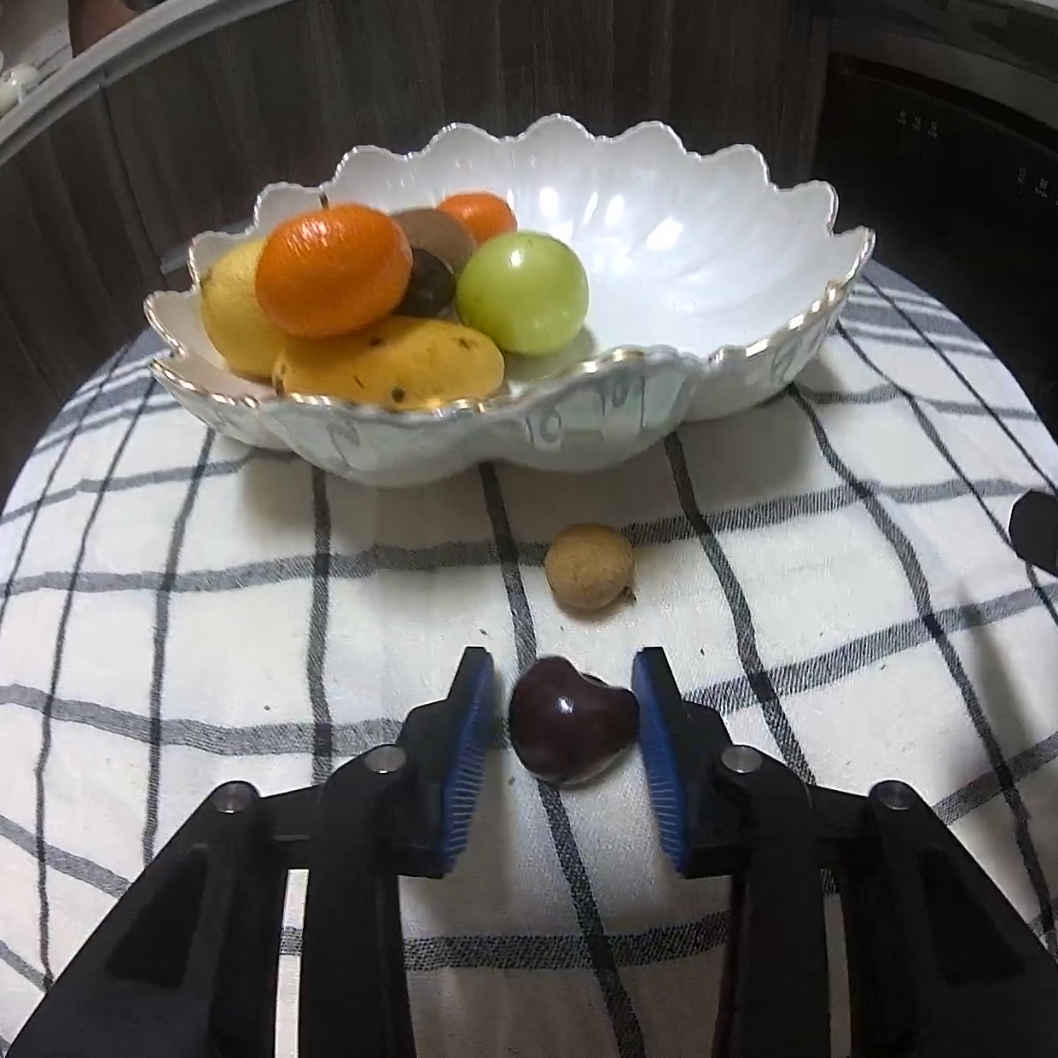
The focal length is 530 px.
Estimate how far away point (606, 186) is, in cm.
25.8
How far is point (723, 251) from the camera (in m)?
0.22
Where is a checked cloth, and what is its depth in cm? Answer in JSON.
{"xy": [142, 632], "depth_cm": 13.2}
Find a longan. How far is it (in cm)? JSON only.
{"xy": [590, 577], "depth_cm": 12.9}
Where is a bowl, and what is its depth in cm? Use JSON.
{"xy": [740, 376], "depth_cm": 11.9}
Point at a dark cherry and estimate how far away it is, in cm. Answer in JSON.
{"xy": [573, 730], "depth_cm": 10.2}
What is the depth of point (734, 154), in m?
0.21
